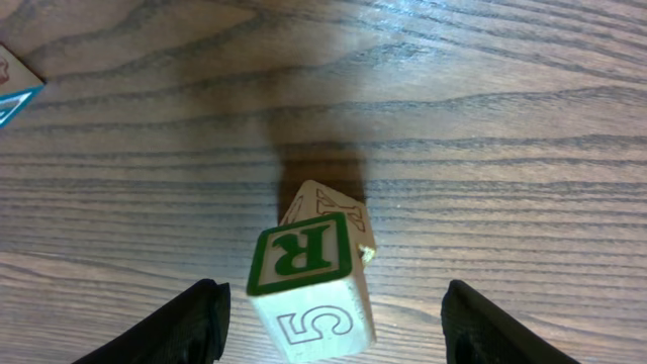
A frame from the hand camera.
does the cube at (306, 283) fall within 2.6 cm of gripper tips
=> Yes.
